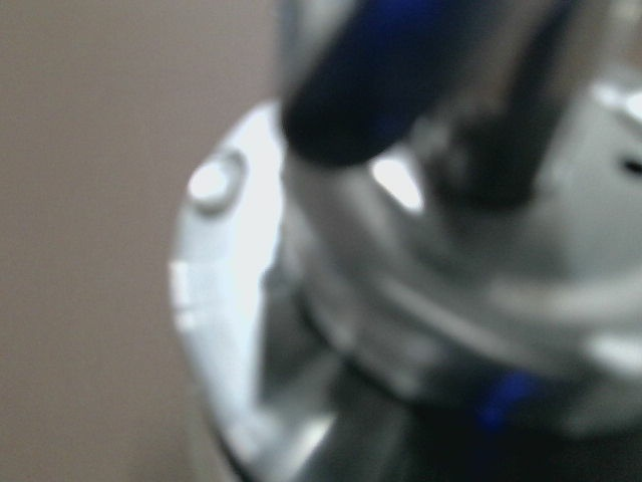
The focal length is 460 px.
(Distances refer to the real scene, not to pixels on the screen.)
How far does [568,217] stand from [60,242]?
0.769 feet

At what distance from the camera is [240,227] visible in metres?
0.153

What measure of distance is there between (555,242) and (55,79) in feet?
1.086

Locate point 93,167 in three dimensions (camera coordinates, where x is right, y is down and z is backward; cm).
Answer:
(-13.5, -4.3, -27.4)

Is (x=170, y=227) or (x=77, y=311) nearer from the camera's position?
(x=77, y=311)

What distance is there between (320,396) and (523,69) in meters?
0.095

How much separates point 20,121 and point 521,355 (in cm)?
31.7

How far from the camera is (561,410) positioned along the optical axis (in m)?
0.122

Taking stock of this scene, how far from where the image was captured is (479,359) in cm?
12.7

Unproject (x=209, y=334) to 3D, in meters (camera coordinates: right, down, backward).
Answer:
(-0.034, 0.029, -0.140)

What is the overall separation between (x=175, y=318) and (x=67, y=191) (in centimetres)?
10.8

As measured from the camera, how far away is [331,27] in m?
0.107

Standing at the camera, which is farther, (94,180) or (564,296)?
(94,180)

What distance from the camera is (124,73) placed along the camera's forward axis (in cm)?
32.6

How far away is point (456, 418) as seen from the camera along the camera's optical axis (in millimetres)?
120

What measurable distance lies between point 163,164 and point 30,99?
0.112 m

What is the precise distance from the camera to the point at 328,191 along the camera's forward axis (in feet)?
0.511

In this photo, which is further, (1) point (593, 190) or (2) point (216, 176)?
(2) point (216, 176)

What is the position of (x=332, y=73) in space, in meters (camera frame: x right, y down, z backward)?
(0.002, -0.040, -0.111)

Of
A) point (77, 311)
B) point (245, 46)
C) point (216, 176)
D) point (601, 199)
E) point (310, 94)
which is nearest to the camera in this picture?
point (310, 94)

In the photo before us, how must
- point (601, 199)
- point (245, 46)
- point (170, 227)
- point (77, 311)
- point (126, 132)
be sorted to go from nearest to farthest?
point (601, 199) < point (77, 311) < point (170, 227) < point (126, 132) < point (245, 46)

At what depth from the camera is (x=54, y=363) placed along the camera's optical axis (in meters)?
0.205

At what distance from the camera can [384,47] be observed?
104 millimetres
